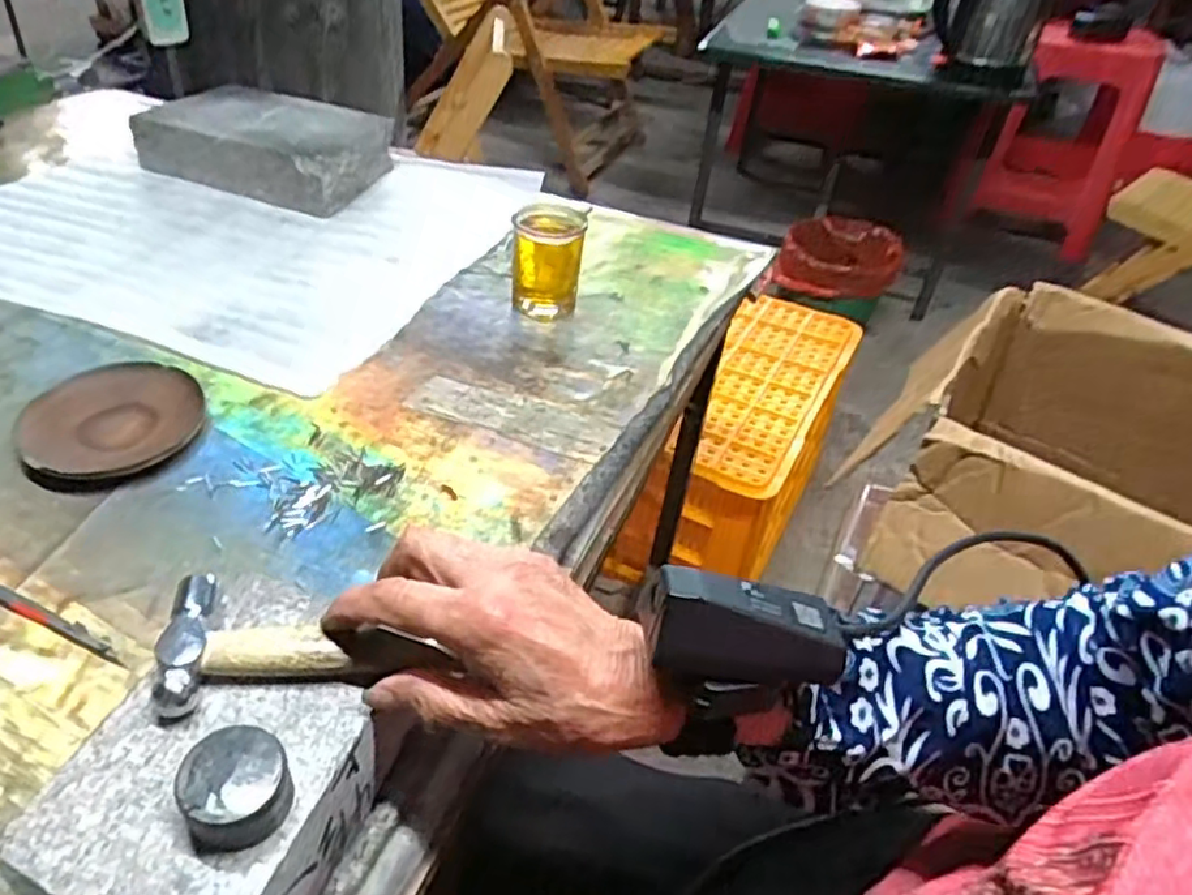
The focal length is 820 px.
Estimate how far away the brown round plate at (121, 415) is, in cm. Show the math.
Edge pixels: (14, 450), (204, 396)
Actual span ≈ 13.2 cm
Apparent span = √((204 − 14)² + (450 − 396)²) = 198 px
Depth = focal length × actual span / apparent span = 820 × 13.2 / 198 = 54.7 cm
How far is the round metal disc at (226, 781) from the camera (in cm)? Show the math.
Edge pixels: (233, 725), (233, 852)
Actual span ≈ 4.6 cm
Apparent span = 852 − 725 = 127 px
Depth = focal length × actual span / apparent span = 820 × 4.6 / 127 = 29.7 cm
